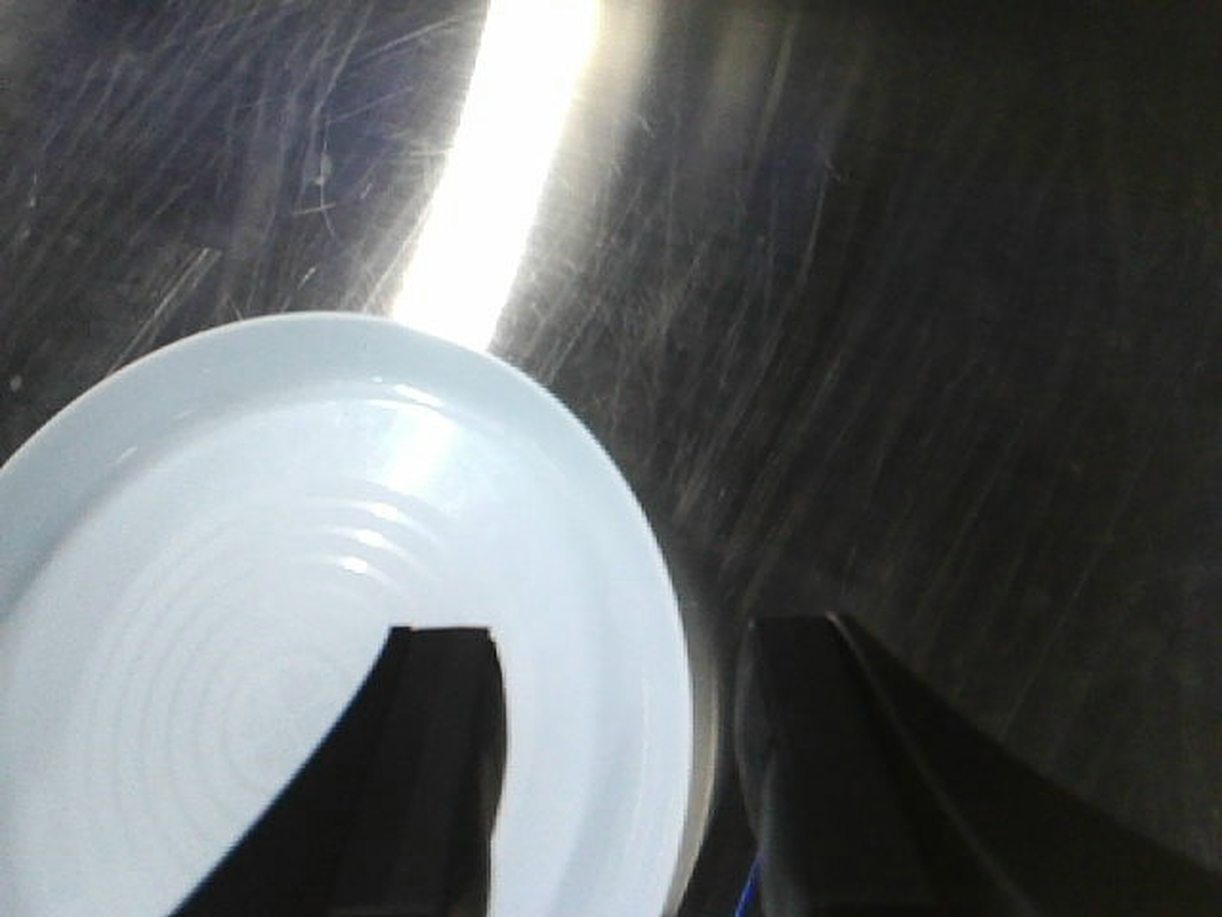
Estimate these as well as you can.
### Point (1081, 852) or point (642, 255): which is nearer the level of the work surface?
Point (642, 255).

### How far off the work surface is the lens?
Around 22.1cm.

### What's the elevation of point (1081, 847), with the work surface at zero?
Around 13.7cm.

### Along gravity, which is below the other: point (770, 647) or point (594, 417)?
Point (594, 417).

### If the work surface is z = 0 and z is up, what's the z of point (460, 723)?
Around 13.3cm.

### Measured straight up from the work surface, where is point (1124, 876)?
Around 14.0cm.

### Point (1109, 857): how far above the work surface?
Around 13.8cm.

